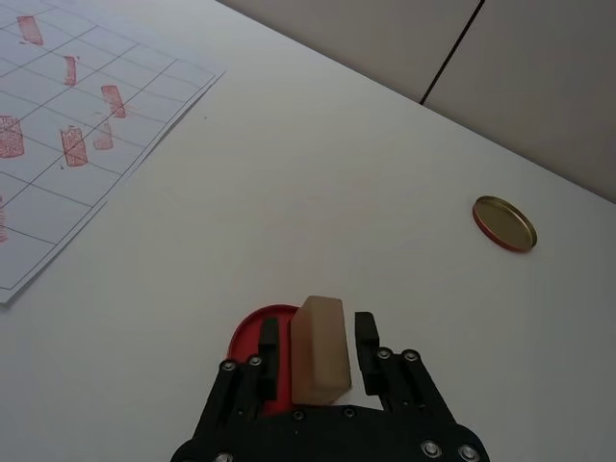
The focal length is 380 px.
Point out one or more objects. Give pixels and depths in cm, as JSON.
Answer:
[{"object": "stamp", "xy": [319, 347], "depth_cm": 16.9}]

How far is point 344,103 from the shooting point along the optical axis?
15.63 inches

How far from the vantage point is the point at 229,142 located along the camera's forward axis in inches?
12.01

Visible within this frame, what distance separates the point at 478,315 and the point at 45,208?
29.2 centimetres

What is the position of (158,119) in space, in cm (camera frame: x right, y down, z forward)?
(-11.6, -8.7, 29.5)

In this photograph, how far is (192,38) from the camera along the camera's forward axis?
1.247ft

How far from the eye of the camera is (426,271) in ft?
0.936

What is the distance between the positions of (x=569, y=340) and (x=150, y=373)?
296 millimetres

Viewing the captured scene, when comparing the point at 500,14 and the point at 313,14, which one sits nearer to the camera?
the point at 500,14

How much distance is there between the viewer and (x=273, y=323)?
6.70 inches

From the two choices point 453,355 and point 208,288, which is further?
point 453,355

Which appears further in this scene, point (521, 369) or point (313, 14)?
point (313, 14)

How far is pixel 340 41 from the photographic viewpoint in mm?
447

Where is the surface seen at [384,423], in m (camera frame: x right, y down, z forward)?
(0.022, 0.055, 0.108)

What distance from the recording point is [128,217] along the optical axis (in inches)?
9.19

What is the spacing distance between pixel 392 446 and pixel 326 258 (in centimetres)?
16.8

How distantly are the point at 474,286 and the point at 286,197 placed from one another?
0.527ft

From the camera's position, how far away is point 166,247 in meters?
0.229
